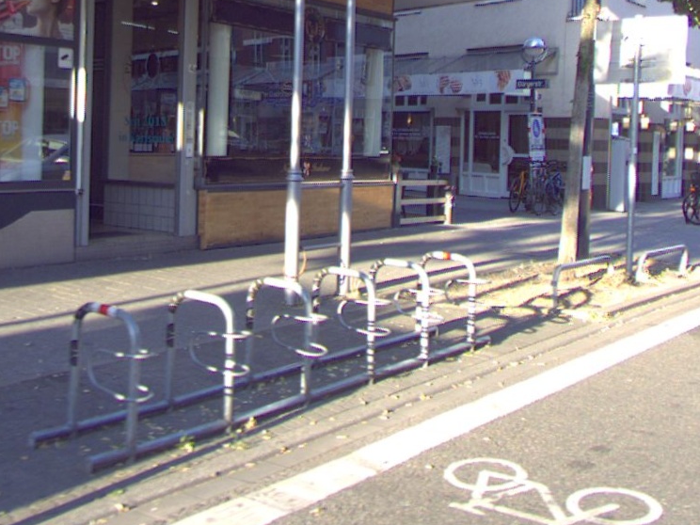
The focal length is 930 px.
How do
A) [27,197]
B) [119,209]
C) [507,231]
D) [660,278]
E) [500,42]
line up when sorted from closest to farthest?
[27,197], [660,278], [119,209], [507,231], [500,42]

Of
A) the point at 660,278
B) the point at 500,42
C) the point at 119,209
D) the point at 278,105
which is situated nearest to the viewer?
the point at 660,278

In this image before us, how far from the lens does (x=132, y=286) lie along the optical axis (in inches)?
334

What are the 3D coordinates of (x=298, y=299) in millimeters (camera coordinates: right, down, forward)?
(-471, 313, 8377)

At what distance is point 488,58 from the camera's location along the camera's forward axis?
23657 mm

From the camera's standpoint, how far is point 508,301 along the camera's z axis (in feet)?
31.8

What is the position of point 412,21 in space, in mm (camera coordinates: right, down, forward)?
(1703, -6438, 26360)

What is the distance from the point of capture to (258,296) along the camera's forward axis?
8.49 meters

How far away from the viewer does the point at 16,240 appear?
908cm

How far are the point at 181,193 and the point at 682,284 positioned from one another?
551 cm

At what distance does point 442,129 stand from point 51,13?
17.6 metres

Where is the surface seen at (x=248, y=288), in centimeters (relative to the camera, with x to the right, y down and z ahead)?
(-97, 24, 891)

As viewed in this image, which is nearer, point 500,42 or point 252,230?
point 252,230

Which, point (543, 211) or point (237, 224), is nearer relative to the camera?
point (237, 224)

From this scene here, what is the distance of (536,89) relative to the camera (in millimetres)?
20525

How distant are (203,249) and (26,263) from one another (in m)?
2.49

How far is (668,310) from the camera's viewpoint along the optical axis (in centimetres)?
967

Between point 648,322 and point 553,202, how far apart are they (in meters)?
12.3

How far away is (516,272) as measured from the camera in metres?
11.6

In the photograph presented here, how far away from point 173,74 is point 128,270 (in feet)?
10.3

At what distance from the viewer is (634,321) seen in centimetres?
889

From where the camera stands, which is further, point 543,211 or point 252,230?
point 543,211

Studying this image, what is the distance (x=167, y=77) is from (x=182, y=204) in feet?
5.39
